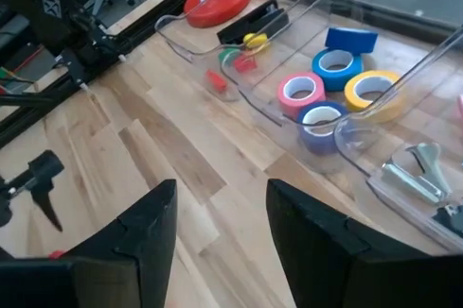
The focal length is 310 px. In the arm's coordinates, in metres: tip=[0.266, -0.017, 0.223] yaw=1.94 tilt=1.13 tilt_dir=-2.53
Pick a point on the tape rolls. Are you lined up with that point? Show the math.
Tape rolls: pixel (335, 77)
Going straight down, the gripper lands: below the image
Error right in the image ≈ 0.083 m
Error up in the image ≈ 0.259 m
Image right, in the arm's axes = (cos(yaw), sin(yaw)) = (cos(1.94), sin(1.94)) = (-0.361, 0.933)
Image up, in the arm's axes = (-sin(yaw), cos(yaw)) = (-0.933, -0.361)
Move = error right × image right + error up × image up = 0.083 × (-0.361, 0.933) + 0.259 × (-0.933, -0.361) = (-0.272, -0.016) m
Target = tip + move = (0.266, -0.017) + (-0.272, -0.016) = (-0.006, -0.033) m
Length of the move = √((-0.272)² + (-0.016)²) = 0.272 m
Lined up (within 0.02 m)? 0.272 ≥ 0.02, so no
